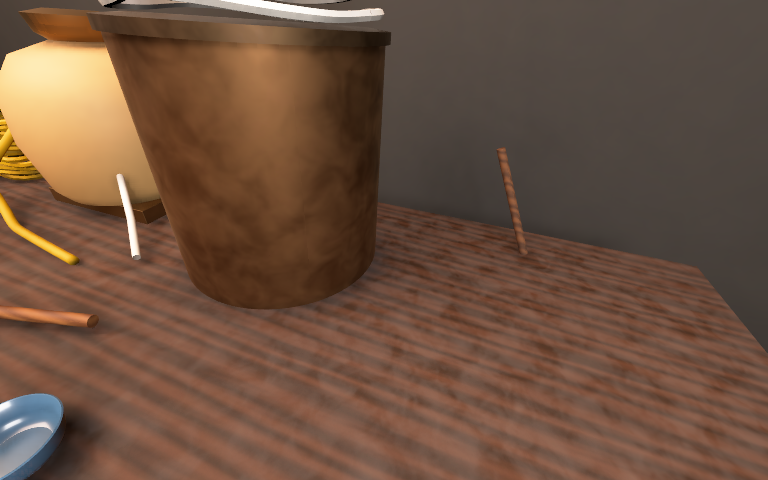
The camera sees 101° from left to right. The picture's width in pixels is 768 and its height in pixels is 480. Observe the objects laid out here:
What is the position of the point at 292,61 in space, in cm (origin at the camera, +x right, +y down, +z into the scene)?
(-11.7, -22.7, 40.9)

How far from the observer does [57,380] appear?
0.479 metres

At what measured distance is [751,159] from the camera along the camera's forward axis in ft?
2.957

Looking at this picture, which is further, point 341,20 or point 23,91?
point 23,91

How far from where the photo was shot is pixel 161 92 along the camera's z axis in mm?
416

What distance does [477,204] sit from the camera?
122.3cm

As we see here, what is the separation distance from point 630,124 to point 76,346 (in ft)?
4.600

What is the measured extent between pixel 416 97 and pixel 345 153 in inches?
27.21

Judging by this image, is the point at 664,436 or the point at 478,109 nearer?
the point at 664,436

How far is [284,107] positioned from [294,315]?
14.58 inches

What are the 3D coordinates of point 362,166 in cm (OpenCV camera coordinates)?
(-3.8, -13.1, 57.2)

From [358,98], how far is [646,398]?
0.656 meters

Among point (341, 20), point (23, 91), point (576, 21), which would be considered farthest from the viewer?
point (576, 21)

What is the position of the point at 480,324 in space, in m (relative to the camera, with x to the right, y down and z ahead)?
(0.186, 0.163, 0.619)

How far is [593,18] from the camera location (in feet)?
2.805

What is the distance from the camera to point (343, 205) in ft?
1.872

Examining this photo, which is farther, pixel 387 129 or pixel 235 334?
pixel 387 129

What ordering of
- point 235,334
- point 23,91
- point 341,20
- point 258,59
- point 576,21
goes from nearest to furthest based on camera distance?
point 258,59 → point 341,20 → point 235,334 → point 23,91 → point 576,21

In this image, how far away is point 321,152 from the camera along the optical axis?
491 mm

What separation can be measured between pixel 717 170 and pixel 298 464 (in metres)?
1.302

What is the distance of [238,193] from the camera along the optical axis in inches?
19.05

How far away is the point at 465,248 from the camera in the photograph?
83.4cm

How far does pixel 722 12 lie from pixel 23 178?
197.9 centimetres
